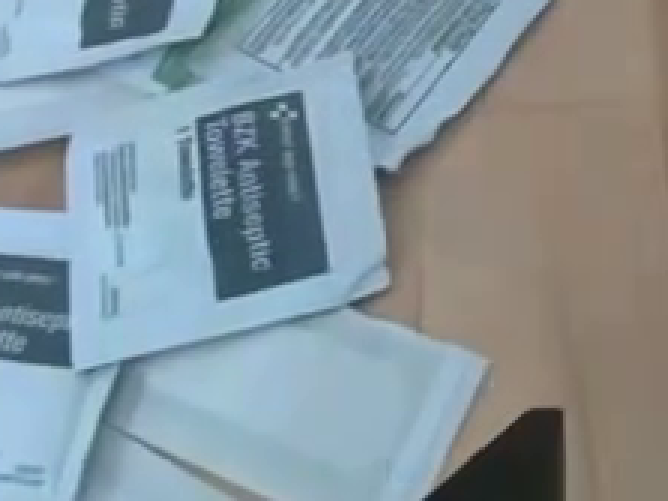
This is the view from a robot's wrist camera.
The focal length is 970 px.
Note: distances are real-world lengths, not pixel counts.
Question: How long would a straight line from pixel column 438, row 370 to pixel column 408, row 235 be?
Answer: Around 1.0 inches, point to point.

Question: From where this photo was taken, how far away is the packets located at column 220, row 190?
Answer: The packets located at column 220, row 190 sit about 7.4 inches away.

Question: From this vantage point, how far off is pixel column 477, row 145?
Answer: 6.9 inches from the camera.

